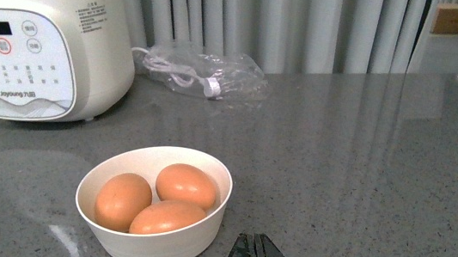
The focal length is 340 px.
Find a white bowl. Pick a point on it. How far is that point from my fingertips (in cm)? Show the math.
Where the fingertips would meet: at (243, 243), depth ≈ 10.0 cm
White bowl: at (174, 247), depth ≈ 22.5 cm
Ahead = object depth − fingertip depth = 22.5 − 10.0 = 12.5 cm
Right of the fingertips ≈ -3.5 cm
Down from the fingertips ≈ 3.1 cm
Distance = √(ahead² + right² + down²) = √(12.5² + (-3.5)² + 3.1²) = 13.3 cm
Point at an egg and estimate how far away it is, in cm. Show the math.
Position in the image: (173, 214)
Edge pixels: (131, 223), (202, 208)
Size in pixels = √((202 − 131)² + (223 − 208)²) = 73 px
Physical size ≈ 5.0 cm
Distance from the camera = focal length × physical size / size in pixels = 340 × 5.0 / 73 = 23.3 cm
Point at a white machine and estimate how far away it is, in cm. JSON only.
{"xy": [35, 29], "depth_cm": 36.9}
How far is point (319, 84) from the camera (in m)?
0.612
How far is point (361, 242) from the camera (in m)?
0.268
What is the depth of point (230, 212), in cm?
30.2
